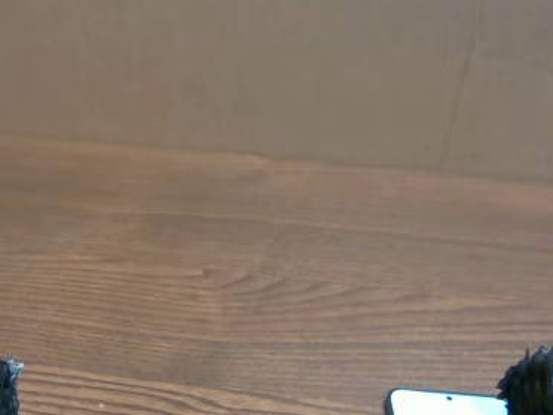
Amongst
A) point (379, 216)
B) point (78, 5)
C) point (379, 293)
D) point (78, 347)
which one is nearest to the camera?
point (78, 347)

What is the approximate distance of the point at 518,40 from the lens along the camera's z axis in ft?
1.798

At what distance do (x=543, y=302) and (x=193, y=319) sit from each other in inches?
10.97

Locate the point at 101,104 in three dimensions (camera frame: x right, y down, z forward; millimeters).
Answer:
(-225, -132, 611)

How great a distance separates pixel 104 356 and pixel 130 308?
48 mm

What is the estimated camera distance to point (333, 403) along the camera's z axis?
0.294m

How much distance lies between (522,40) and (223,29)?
334 millimetres

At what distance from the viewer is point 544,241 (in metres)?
0.481

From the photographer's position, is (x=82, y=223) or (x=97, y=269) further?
(x=82, y=223)

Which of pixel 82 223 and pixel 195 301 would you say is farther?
pixel 82 223

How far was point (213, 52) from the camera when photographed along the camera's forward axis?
0.573 metres

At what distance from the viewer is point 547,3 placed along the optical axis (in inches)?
20.88

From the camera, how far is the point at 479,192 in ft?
1.866

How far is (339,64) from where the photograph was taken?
57.1 cm

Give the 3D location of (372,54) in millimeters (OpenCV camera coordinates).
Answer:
(109, -176, 563)

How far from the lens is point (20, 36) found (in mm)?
579

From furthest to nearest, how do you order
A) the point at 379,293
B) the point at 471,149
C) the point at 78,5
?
the point at 471,149 > the point at 78,5 > the point at 379,293

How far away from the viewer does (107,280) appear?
38.2 centimetres

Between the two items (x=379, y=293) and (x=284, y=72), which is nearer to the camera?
(x=379, y=293)

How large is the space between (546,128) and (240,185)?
36.9cm

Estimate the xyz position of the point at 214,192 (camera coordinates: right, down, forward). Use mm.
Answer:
(-68, -16, 524)

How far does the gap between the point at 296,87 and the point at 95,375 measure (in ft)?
1.330

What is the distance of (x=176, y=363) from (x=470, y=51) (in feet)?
1.528
